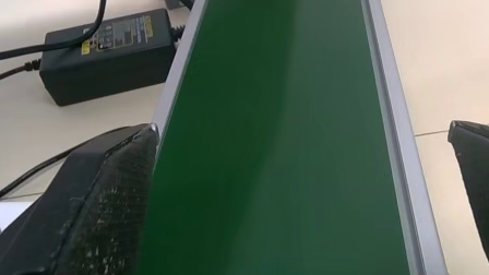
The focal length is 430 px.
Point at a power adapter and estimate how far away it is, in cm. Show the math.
Pixel: (128, 57)
Edge pixels: (39, 74), (174, 41)
Apparent span = √((174 − 39)² + (74 − 41)²) = 139 px
Real span ≈ 9.2 cm
Depth = focal length × real span ÷ apparent span = 430 × 9.2 ÷ 139 = 28.5 cm
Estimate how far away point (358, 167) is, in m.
0.135
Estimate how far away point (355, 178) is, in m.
0.132
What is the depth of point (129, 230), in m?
0.079
